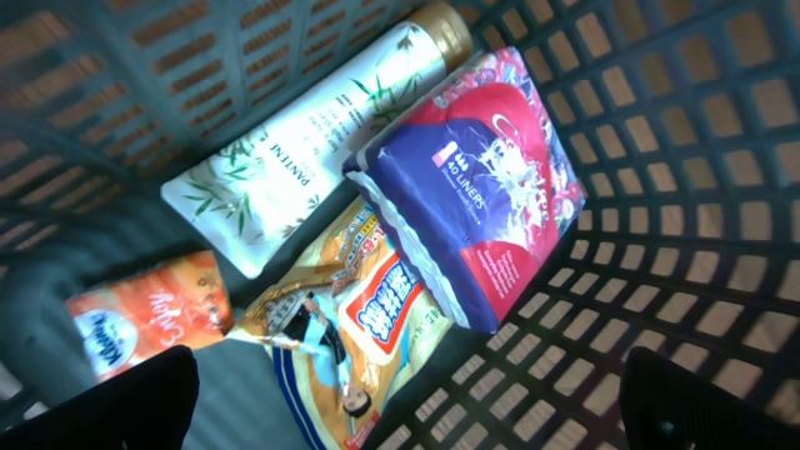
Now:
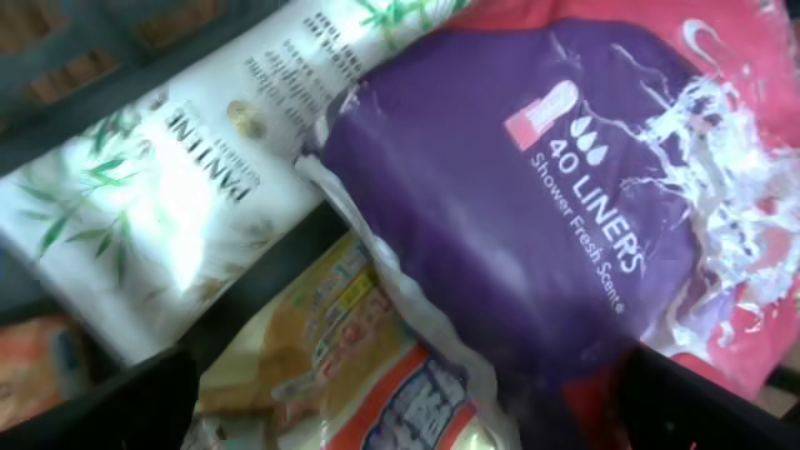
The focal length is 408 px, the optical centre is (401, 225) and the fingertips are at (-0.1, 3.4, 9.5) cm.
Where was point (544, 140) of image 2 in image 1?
[446, 162]
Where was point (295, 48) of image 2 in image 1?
[333, 112]
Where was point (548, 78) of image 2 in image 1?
[446, 140]
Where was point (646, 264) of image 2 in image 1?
[487, 205]
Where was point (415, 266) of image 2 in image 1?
[403, 211]
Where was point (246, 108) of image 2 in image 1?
[310, 141]
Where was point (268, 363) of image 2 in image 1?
[319, 268]
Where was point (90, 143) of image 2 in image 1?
[227, 159]
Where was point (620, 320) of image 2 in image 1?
[479, 227]
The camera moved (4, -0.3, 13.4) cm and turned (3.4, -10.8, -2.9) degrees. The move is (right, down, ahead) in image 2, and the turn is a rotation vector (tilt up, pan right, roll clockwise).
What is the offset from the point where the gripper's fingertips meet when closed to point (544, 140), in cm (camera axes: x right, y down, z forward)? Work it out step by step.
Match in image 1: (446, 162)
Lens distortion: small
With the camera's turn undone = (446, 162) rotated by (-3.4, 10.8, 2.9) degrees = (528, 189)
Disparity in y = 189 - 140 = 49 px
Pixels from centre = 189 - 225 = -36 px
Depth = (focal length * move down - pixels from centre * move ahead) / disparity = (408 * (-0.3) - (-36) * 13.4) / 49 = (-122.4 - (-482.4)) / 49 = 360 / 49 = 7.3 cm
Right of the camera = (x - centre x) * depth / focal length = (544 - 401) * 7.3 / 408 = 2.6 cm
Down from the camera = (y - centre y) * depth / focal length = (140 - 225) * 7.3 / 408 = -1.5 cm
Offset = (right, down, depth) - fingertips = (2.6, -1.5, 7.3) - (-0.1, 3.4, 9.5) = (2.7, -4.9, -2.2) cm
Is that point where the fingertips would close? no
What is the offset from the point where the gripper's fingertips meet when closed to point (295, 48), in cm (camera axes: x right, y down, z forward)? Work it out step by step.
Match in image 1: (333, 112)
Lens distortion: small
With the camera's turn undone = (333, 112) rotated by (-3.4, 10.8, 2.9) degrees = (416, 138)
Disparity in x = 416 - 295 = 121 px
Pixels from centre = 416 - 401 = 15 px
Depth = (focal length * move right - pixels from centre * move ahead) / disparity = (408 * 4 - 15 * 13.4) / 121 = (1632 - 201) / 121 = 1431 / 121 = 11.8 cm
Right of the camera = (x - centre x) * depth / focal length = (295 - 401) * 11.8 / 408 = -3.1 cm
Down from the camera = (y - centre y) * depth / focal length = (48 - 225) * 11.8 / 408 = -5.1 cm
Offset = (right, down, depth) - fingertips = (-3.1, -5.1, 11.8) - (-0.1, 3.4, 9.5) = (-3.0, -8.5, 2.3) cm
Is that point where the fingertips would close? no
